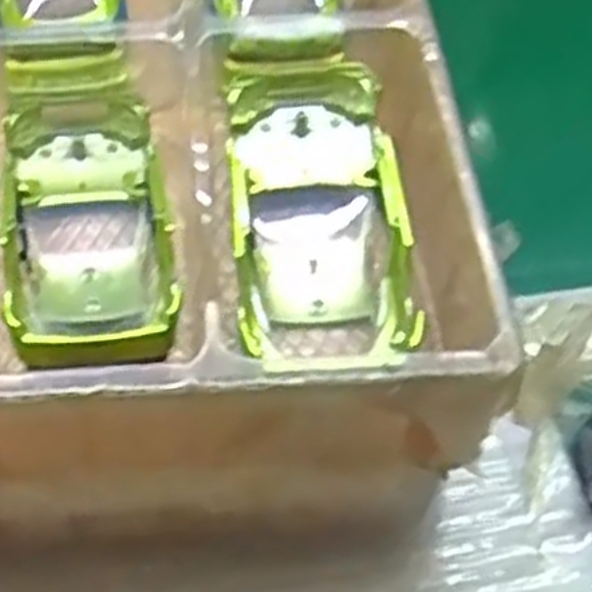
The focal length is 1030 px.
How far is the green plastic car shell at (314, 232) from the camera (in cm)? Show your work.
Opposite edges: (312, 60), (336, 369)
Real size ≈ 10.5 cm
Size in pixels = √((336 - 312)² + (369 - 60)²) = 310 px
Depth = focal length × real size / size in pixels = 1030 × 10.5 / 310 = 34.9 cm
